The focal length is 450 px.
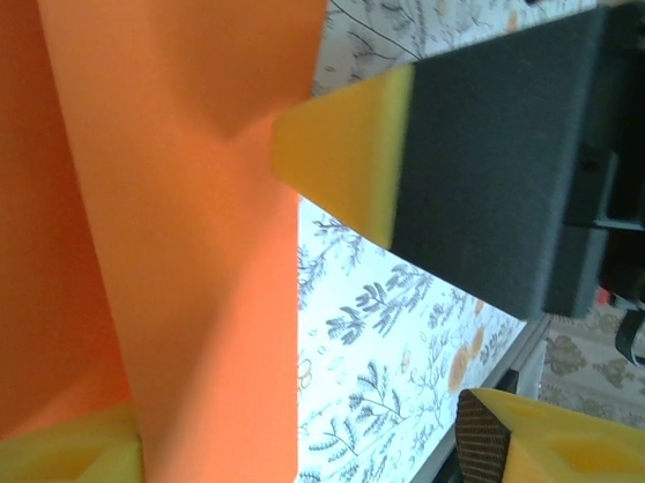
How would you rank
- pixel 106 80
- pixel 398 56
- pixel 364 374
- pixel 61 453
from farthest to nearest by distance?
1. pixel 364 374
2. pixel 398 56
3. pixel 106 80
4. pixel 61 453

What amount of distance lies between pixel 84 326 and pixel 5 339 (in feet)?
0.05

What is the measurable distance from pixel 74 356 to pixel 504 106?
10.6 cm

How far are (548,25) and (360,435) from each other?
205mm

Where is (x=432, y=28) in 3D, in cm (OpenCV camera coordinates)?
(5.3, -10.2, 21.6)

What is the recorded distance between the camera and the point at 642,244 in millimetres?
108

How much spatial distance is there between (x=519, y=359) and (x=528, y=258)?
19.91 inches

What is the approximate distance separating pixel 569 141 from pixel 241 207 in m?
0.09

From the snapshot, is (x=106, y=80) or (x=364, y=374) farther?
(x=364, y=374)

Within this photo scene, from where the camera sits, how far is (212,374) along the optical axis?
12.8cm

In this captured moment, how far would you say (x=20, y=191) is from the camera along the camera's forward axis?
8.9 centimetres

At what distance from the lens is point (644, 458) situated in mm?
62

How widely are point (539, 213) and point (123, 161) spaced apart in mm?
87

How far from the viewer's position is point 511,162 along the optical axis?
0.275ft

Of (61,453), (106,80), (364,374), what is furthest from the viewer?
(364,374)

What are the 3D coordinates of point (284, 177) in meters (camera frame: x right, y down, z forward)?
(-0.009, -0.015, 0.107)

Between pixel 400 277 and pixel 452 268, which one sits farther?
pixel 400 277

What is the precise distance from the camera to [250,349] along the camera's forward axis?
0.14 metres

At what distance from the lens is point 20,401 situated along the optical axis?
0.10 meters

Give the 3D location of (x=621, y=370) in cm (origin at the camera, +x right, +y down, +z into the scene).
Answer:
(41.5, 17.9, 62.3)

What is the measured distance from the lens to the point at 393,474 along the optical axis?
0.28m

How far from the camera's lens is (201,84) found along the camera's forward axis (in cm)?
11.4

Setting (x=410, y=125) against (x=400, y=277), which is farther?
(x=400, y=277)
